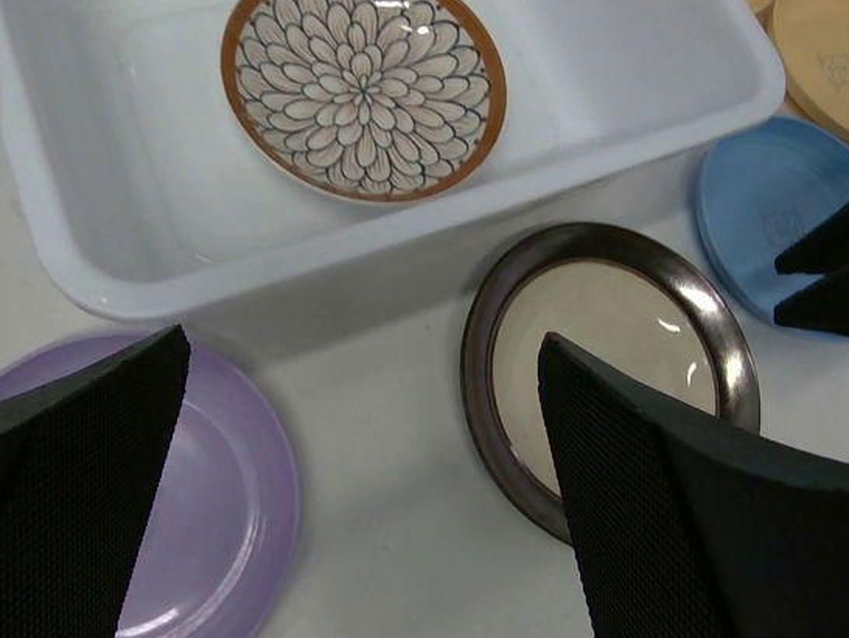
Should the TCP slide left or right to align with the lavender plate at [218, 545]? Should be left.
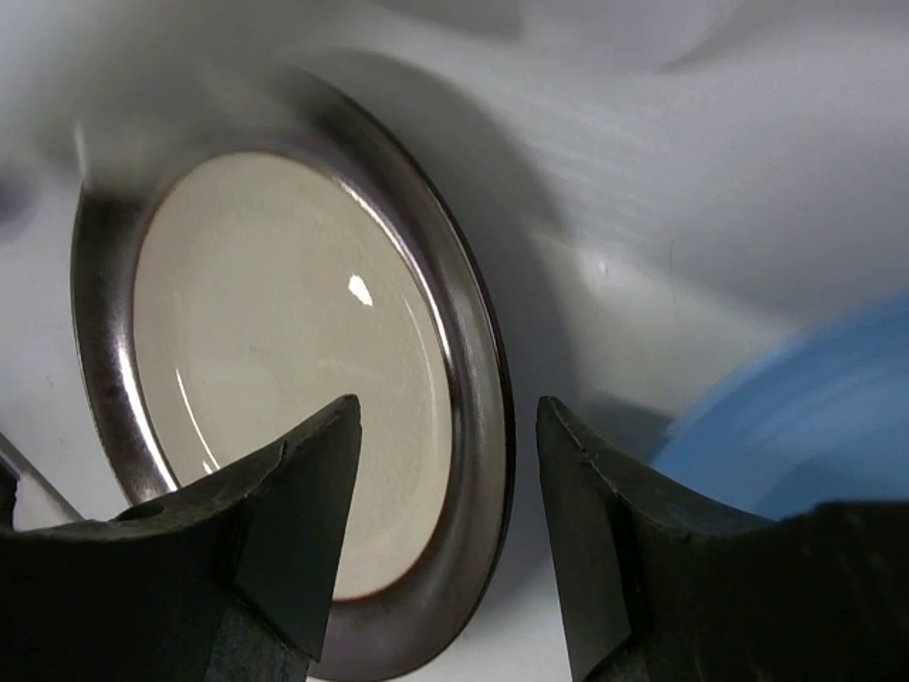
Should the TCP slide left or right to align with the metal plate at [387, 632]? Should be left.
